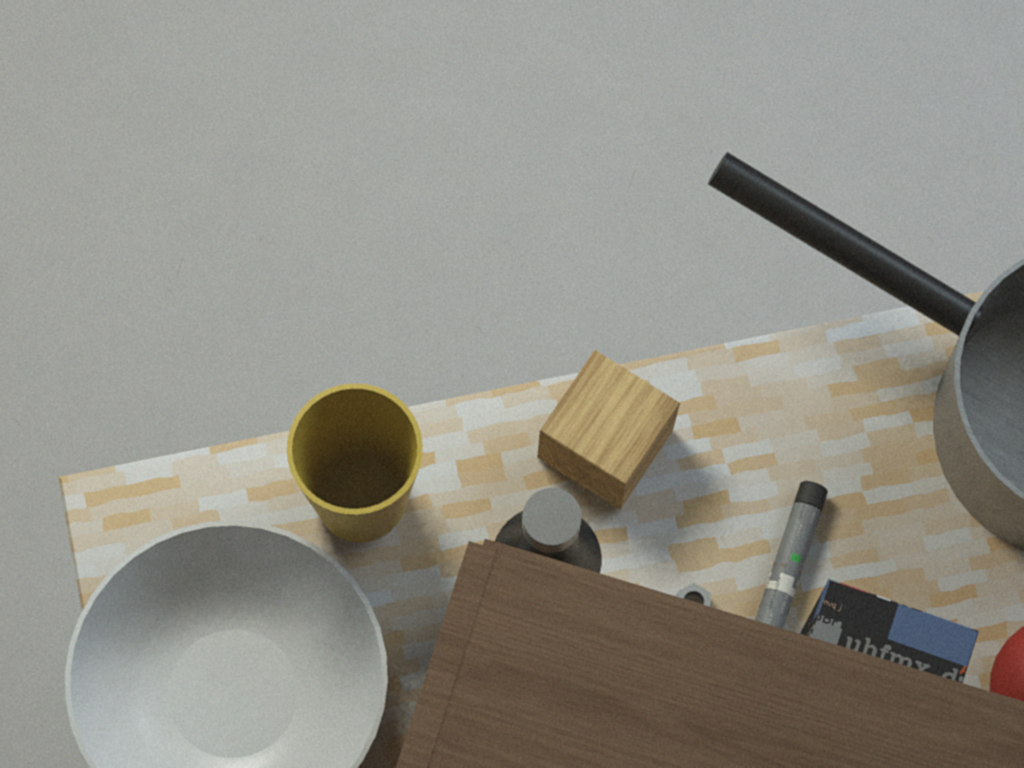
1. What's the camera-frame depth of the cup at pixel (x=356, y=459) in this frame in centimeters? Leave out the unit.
172
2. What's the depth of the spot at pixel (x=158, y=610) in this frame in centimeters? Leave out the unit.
168
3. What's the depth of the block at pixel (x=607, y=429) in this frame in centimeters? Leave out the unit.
167
